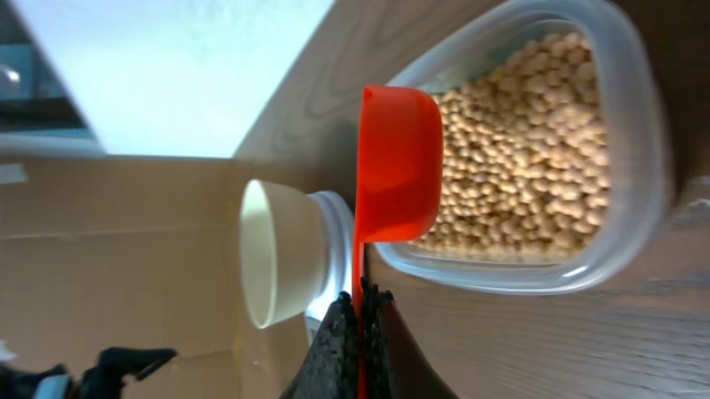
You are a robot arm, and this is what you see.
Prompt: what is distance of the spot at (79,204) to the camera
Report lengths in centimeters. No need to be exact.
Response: 99 centimeters.

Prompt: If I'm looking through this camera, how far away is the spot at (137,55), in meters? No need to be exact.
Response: 0.55 meters.

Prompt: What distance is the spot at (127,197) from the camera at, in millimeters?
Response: 1048 millimeters.

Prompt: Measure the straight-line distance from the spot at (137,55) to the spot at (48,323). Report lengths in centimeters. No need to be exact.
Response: 82 centimeters.

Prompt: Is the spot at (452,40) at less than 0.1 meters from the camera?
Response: No.

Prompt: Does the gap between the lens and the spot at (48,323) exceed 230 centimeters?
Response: No.

